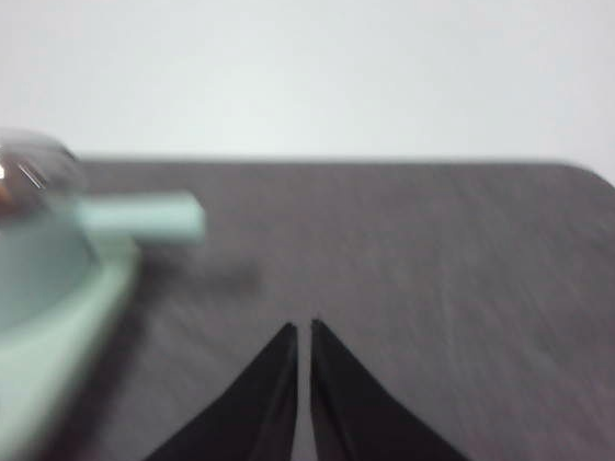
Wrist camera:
**Question:** How distant is the spot at (304, 111) from the spot at (419, 214)?
A: 240 millimetres B: 130 millimetres
**Answer:** A: 240 millimetres

**Question:** whats closer to the camera the spot at (32, 436) or the spot at (419, 214)
A: the spot at (32, 436) B: the spot at (419, 214)
**Answer:** A: the spot at (32, 436)

**Question:** Tell me which of the spot at (282, 231) and the spot at (208, 32) sits nearer to the lens.
A: the spot at (208, 32) B: the spot at (282, 231)
**Answer:** B: the spot at (282, 231)

**Question:** Is the spot at (0, 66) further away from the camera than the spot at (255, 253)?
A: No B: Yes
**Answer:** B: Yes

**Question:** dist the spot at (0, 66) to the spot at (255, 253)?
A: 495 millimetres B: 980 millimetres
**Answer:** A: 495 millimetres

**Question:** Is the camera more than 1000 millimetres away from the spot at (304, 111)?
A: No B: Yes
**Answer:** A: No

